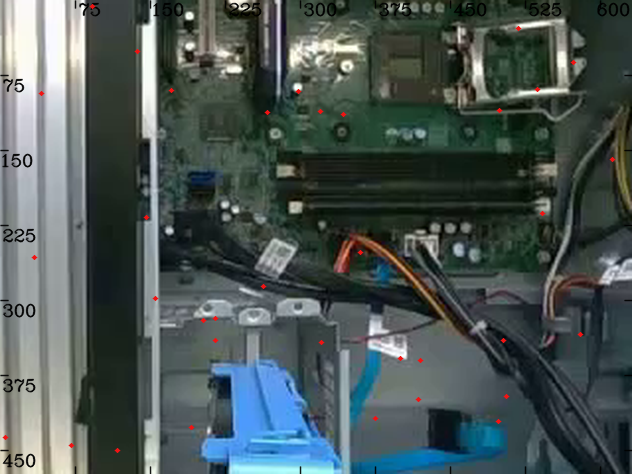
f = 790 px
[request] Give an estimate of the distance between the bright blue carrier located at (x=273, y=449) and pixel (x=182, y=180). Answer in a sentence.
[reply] The straight-line distance between the bright blue carrier located at (x=273, y=449) and pixel (x=182, y=180) is 32.1 cm.
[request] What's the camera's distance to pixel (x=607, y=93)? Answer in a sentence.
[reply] Pixel (x=607, y=93) appears at a camera distance of 43.8 cm.
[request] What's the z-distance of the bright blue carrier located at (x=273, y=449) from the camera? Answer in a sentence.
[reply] The depth at the bright blue carrier located at (x=273, y=449) is 13.8 cm.
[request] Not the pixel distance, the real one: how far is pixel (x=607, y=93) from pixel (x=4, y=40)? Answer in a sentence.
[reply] The segment joining pixel (x=607, y=93) and pixel (x=4, y=40) has a length of 34.5 cm.
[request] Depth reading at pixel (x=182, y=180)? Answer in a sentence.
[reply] Relative to the camera, pixel (x=182, y=180) sits at a depth of 44.4 cm.
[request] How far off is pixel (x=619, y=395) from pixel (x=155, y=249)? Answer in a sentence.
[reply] The real-world distance between pixel (x=155, y=249) and pixel (x=619, y=395) is approximately 32.3 cm.
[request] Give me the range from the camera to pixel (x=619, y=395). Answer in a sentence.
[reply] From the lens, pixel (x=619, y=395) is about 49.1 cm away.
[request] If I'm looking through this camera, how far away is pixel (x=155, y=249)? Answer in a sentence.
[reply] In this image, the depth of pixel (x=155, y=249) is roughly 29.5 cm.
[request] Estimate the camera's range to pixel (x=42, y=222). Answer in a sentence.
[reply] Pixel (x=42, y=222) sits 45.8 cm from the camera.
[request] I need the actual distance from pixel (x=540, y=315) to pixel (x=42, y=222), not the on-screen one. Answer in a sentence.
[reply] The Euclidean distance from pixel (x=540, y=315) to pixel (x=42, y=222) measures 30.2 cm.
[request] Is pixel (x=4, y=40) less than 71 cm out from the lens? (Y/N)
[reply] Y
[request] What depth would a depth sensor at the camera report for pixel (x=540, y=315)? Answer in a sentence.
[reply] The depth of pixel (x=540, y=315) is 48.1 cm.
